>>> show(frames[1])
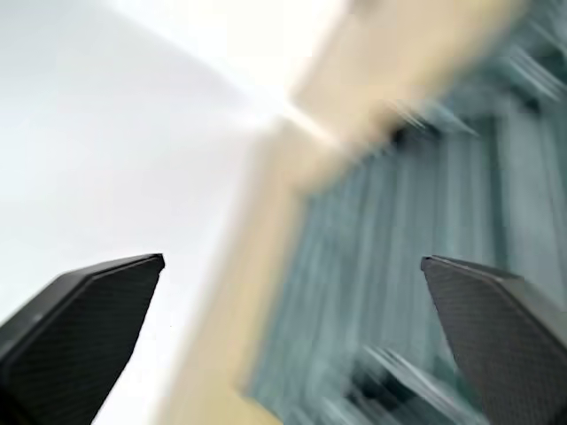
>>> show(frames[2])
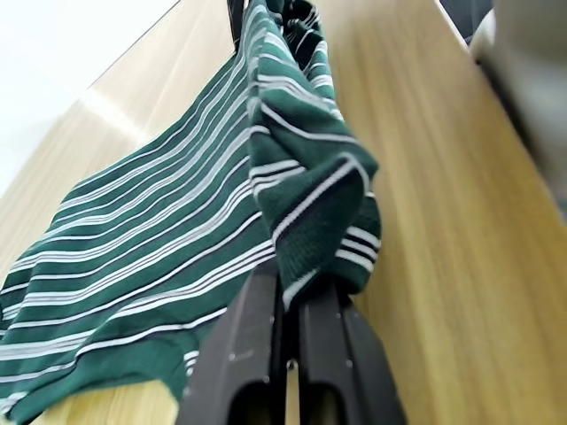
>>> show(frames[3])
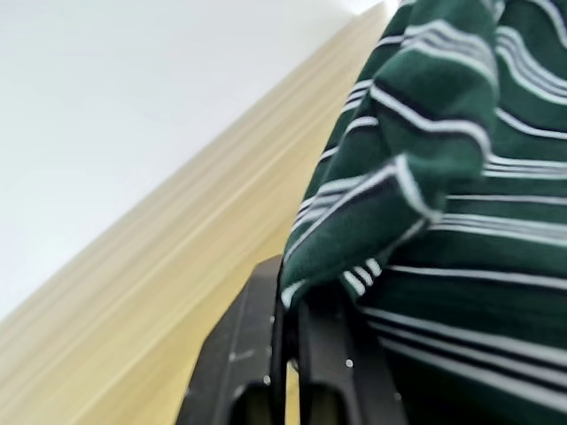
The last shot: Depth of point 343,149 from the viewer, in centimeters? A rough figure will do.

6 cm

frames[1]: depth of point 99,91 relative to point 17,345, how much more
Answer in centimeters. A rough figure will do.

60 cm

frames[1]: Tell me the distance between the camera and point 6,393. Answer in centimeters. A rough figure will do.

4 cm

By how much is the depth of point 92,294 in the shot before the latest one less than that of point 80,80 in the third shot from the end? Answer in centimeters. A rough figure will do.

43 cm

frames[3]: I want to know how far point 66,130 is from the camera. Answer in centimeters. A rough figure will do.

42 cm

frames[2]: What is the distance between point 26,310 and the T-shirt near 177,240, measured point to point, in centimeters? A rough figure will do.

16 cm

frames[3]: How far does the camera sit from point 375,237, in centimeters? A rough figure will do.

6 cm

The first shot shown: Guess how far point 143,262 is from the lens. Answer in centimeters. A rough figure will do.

8 cm

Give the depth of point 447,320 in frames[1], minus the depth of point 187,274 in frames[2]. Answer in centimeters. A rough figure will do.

-8 cm

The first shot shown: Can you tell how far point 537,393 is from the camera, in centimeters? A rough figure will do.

5 cm

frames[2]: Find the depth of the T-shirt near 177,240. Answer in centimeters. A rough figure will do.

19 cm

